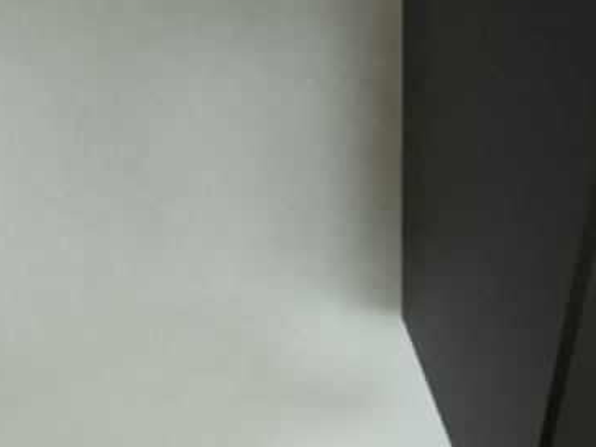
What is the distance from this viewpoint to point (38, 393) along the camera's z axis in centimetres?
12.4

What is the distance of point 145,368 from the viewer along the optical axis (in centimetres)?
12.3

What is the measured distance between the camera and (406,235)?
107mm

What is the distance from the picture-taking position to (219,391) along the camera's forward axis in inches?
5.04

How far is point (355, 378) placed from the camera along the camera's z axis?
5.07 inches

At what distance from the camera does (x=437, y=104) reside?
0.08 m

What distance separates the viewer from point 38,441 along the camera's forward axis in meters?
0.13

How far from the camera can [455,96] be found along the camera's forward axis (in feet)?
0.23
